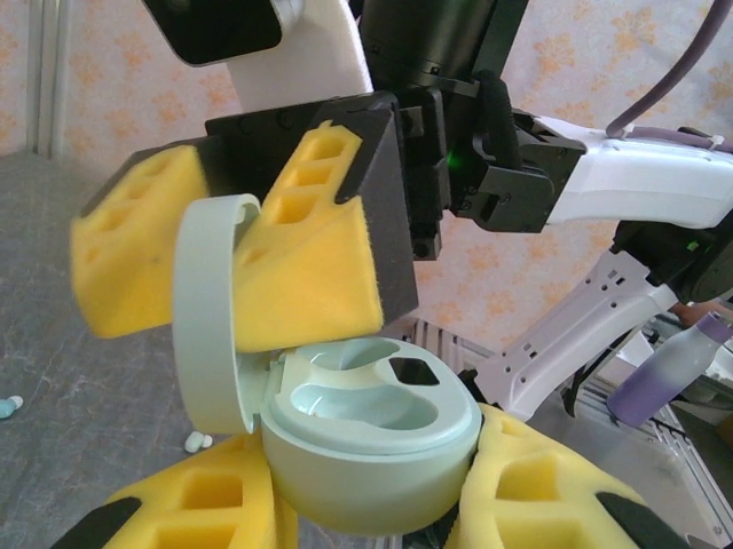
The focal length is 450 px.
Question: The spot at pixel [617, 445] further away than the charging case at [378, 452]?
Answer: Yep.

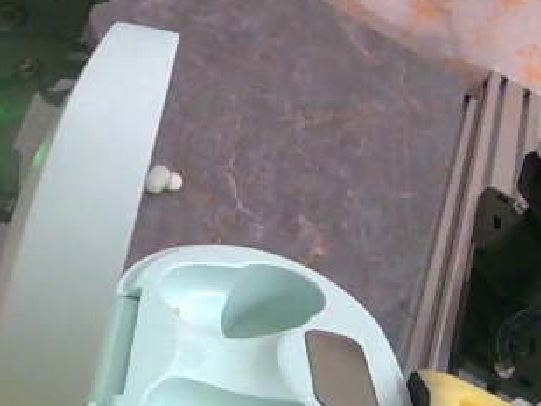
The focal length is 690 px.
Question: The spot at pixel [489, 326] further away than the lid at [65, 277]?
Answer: Yep.

